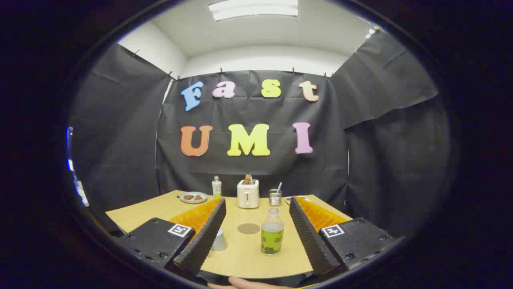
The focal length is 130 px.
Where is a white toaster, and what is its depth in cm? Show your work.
Pixel: (248, 193)
Edge pixels: (237, 194), (259, 193)
Apparent size = √((259 − 237)² + (194 − 193)²) = 22 px
Actual size ≈ 12.8 cm
Distance from the camera = focal length × actual size ÷ apparent size = 130 × 12.8 ÷ 22 = 75.6 cm
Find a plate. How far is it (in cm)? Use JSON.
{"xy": [192, 196], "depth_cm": 75.5}
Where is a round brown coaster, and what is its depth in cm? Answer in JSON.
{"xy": [248, 228], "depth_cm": 45.8}
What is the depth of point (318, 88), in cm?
112.7
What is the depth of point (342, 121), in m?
1.023
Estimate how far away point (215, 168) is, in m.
1.011
